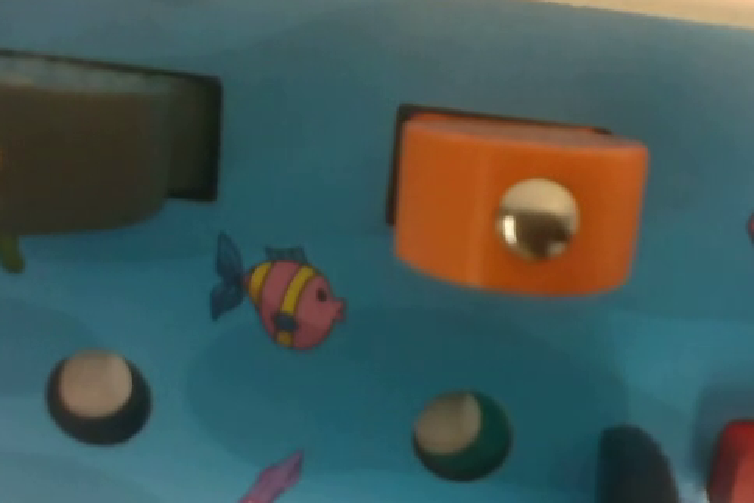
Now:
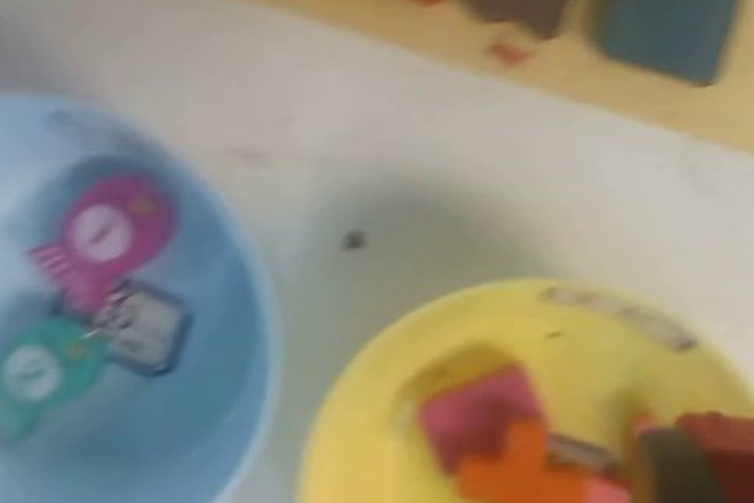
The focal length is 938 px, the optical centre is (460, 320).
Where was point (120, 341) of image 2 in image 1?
out of view
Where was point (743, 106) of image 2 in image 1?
out of view
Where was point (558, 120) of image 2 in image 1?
out of view
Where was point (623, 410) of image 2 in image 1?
out of view
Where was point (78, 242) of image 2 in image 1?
out of view
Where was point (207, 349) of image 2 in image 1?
out of view
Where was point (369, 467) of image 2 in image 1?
out of view
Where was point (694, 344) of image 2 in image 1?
out of view
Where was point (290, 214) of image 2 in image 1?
out of view
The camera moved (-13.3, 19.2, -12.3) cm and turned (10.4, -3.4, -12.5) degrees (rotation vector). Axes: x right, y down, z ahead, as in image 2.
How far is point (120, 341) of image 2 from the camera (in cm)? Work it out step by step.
In image 1: out of view, so can't triangulate
Estimated depth: about 27.6 cm
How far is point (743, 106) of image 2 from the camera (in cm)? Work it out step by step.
In image 1: out of view, so can't triangulate
Estimated depth: about 25.8 cm
